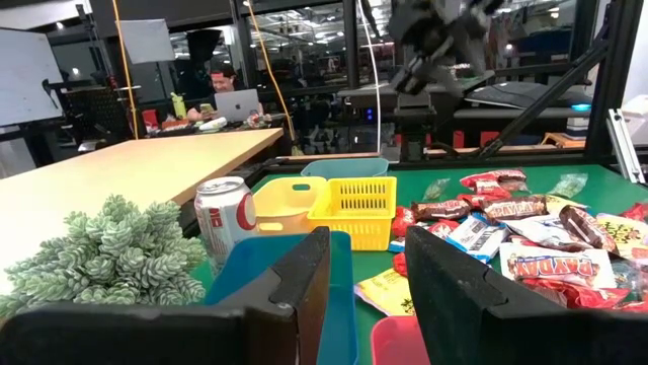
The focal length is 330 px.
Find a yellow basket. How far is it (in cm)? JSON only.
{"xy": [354, 208], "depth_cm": 56.0}
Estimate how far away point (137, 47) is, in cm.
313.7
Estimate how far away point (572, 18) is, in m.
2.981
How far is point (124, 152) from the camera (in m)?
1.223
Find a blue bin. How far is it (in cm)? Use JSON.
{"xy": [345, 167], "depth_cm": 66.9}
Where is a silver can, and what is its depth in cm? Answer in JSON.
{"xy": [224, 204], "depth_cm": 35.7}
